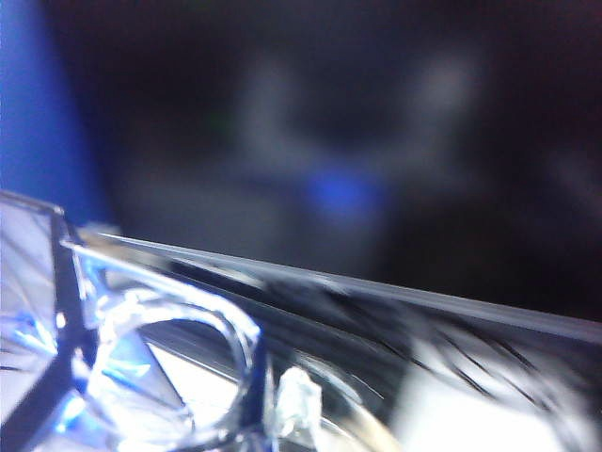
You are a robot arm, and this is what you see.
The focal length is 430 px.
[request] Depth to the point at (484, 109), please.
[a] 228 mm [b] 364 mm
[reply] b
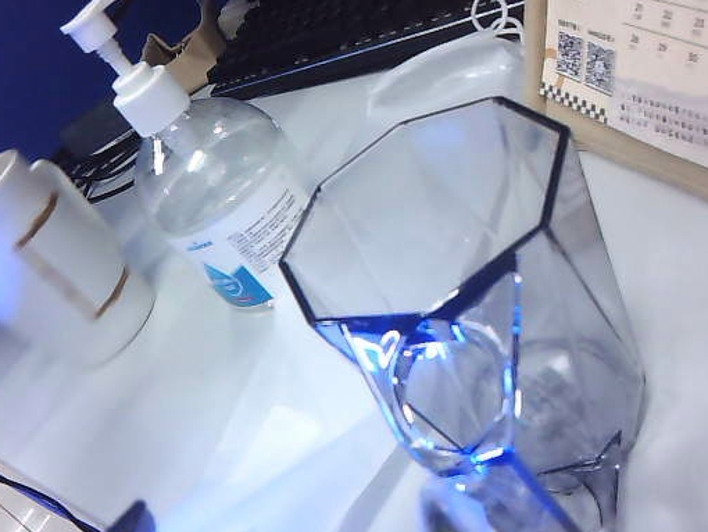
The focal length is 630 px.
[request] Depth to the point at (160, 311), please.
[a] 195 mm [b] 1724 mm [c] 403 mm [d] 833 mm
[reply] c
